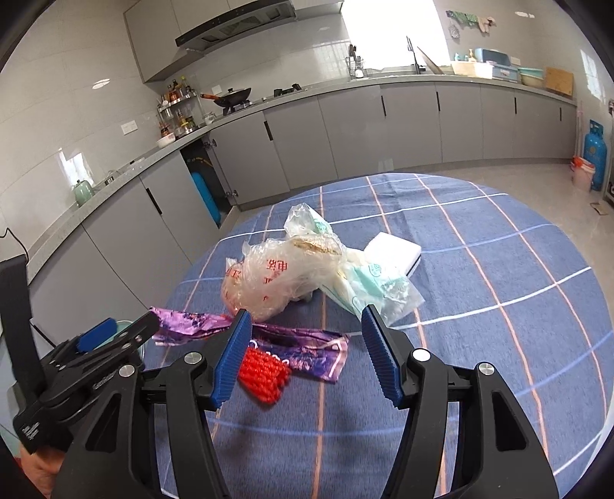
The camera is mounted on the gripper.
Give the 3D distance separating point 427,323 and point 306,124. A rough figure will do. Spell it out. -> One hundred sixty centimetres
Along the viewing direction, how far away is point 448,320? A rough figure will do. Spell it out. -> Eighteen centimetres
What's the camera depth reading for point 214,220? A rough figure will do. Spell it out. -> One hundred fifty centimetres
